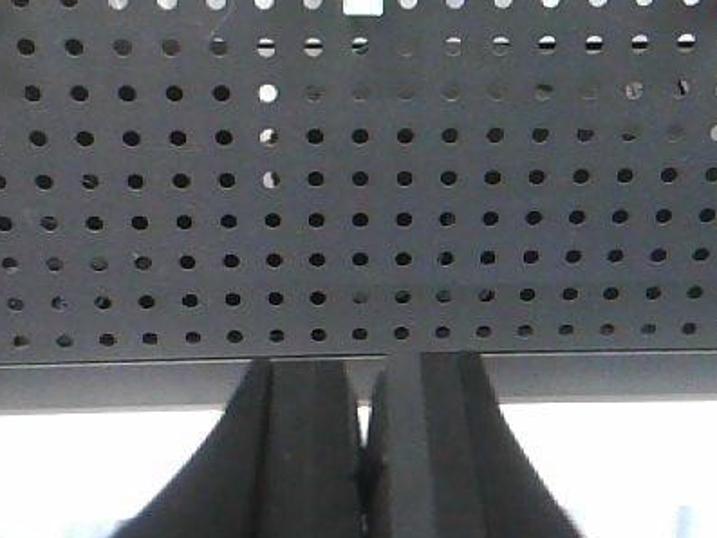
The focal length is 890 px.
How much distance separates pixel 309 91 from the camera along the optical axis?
30.0cm

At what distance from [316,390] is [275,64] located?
210mm

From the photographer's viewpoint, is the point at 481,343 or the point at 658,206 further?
the point at 481,343

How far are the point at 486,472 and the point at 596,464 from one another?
0.273 metres

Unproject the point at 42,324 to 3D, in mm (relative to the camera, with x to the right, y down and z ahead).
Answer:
(-117, 20, 336)

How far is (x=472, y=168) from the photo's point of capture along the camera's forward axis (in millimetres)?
314

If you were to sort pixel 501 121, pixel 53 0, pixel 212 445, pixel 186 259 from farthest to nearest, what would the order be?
1. pixel 186 259
2. pixel 501 121
3. pixel 53 0
4. pixel 212 445

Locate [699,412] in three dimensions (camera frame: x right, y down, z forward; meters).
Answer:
(0.134, 0.056, 0.358)

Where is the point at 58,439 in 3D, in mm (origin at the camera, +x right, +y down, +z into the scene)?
(-112, 64, 343)

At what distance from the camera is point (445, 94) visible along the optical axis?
302mm

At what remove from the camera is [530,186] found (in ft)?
1.043

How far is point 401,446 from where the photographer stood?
0.302 feet

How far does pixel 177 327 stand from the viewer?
0.339 m

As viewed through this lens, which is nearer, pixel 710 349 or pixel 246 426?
pixel 246 426

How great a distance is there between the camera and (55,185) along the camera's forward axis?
0.312 meters

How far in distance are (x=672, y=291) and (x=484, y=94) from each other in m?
0.107

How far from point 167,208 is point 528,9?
14.3 centimetres

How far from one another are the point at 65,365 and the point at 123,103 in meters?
0.107

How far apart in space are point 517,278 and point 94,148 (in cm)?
16.0

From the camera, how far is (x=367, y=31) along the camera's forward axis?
11.50 inches

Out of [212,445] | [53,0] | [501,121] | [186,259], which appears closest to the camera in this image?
[212,445]

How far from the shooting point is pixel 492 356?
34.8 centimetres

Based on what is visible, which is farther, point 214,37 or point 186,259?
point 186,259
